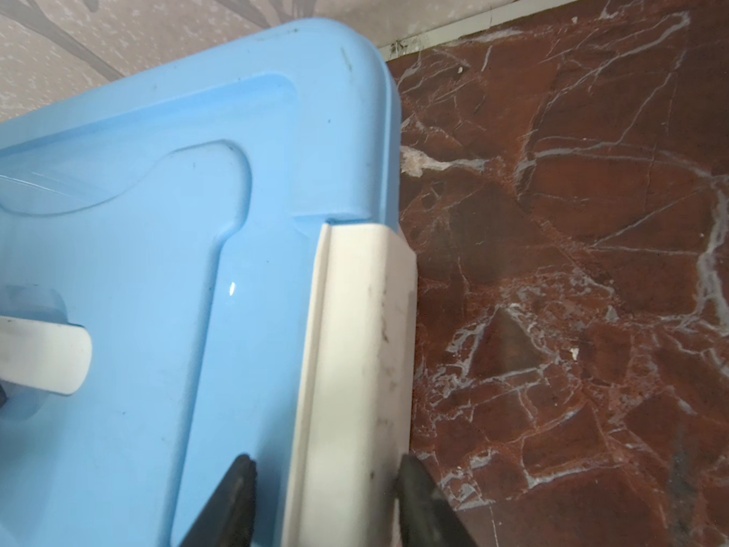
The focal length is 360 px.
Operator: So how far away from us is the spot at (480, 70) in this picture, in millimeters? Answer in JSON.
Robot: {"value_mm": 298}
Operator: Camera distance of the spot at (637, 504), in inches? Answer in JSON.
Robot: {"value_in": 8.4}
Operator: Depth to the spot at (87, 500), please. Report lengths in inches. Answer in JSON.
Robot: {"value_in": 4.5}
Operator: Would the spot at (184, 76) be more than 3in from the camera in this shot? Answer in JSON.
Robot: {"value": true}
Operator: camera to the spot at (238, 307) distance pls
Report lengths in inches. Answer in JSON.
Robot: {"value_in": 4.4}
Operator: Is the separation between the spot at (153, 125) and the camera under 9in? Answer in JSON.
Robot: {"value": true}
